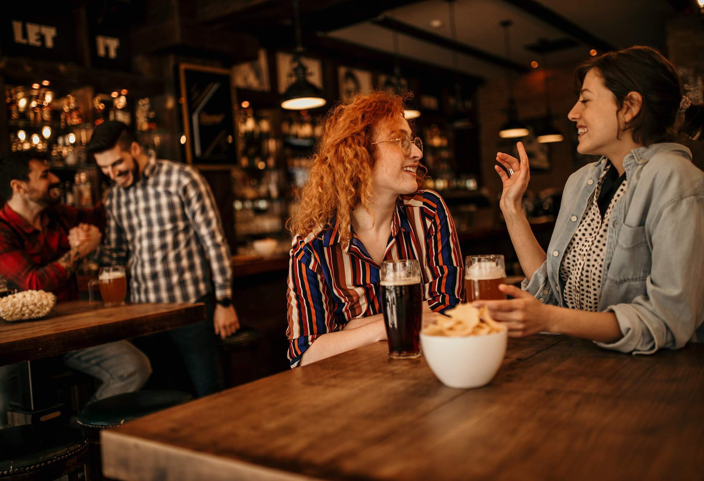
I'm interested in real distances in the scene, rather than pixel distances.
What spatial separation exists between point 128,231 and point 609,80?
258 centimetres

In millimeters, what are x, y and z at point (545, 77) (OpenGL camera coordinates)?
(2993, 2516, -9359)

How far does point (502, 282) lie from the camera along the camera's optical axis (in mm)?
1311

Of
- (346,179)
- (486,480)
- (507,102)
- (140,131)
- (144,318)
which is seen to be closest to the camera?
(486,480)

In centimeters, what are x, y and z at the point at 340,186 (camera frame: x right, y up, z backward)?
(-3, 16, -176)

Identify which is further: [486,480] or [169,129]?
[169,129]

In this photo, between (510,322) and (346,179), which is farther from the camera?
(346,179)

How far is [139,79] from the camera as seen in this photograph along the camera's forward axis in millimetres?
4523

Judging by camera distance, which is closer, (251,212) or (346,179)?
(346,179)

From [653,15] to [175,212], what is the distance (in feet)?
20.7

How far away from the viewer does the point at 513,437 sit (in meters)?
0.80

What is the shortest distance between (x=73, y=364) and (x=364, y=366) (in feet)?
6.00

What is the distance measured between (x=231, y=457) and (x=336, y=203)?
107 centimetres

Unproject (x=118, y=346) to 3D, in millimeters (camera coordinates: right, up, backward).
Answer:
(-1026, -466, -2654)

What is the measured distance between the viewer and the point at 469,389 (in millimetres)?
1026

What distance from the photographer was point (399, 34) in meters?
6.96

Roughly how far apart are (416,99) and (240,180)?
3.46m

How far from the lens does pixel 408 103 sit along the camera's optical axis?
232cm

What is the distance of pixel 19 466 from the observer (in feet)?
5.51

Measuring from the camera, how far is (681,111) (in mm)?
1483

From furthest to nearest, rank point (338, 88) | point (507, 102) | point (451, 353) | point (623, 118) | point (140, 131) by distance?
point (507, 102) → point (338, 88) → point (140, 131) → point (623, 118) → point (451, 353)

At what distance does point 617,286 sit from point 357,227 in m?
0.76

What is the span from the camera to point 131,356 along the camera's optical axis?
2650 mm
